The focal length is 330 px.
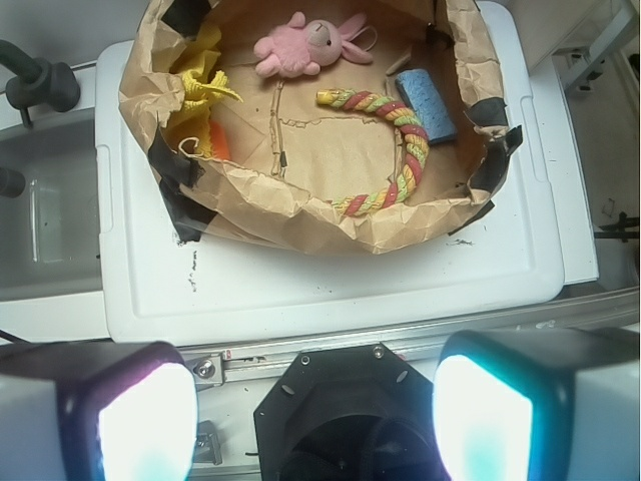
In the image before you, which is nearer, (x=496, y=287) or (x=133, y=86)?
(x=133, y=86)

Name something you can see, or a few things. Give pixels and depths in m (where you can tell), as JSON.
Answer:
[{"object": "bunny", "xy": [300, 44], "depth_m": 0.283}, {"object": "rope", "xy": [417, 150]}]

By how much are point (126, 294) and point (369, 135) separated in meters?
0.264

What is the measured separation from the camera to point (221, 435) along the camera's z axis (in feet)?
0.921

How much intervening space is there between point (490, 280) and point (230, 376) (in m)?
0.244

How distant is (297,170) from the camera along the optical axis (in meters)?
0.300

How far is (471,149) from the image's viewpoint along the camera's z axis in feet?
0.909

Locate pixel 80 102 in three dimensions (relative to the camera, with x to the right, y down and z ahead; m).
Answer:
(-0.223, -0.142, 0.311)

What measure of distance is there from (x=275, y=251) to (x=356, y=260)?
2.79 inches

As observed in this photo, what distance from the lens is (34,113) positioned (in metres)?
0.311

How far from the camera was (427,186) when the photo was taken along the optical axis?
29.4cm

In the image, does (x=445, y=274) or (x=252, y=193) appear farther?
(x=445, y=274)

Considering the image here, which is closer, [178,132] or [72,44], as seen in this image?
[178,132]

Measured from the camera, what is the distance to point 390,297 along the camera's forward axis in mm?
288

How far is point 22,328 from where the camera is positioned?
29.5 cm

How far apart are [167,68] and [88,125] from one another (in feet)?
0.443

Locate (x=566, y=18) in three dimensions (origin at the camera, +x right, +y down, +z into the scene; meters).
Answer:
(0.209, -0.181, 0.231)

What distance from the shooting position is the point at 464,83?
8.12 inches
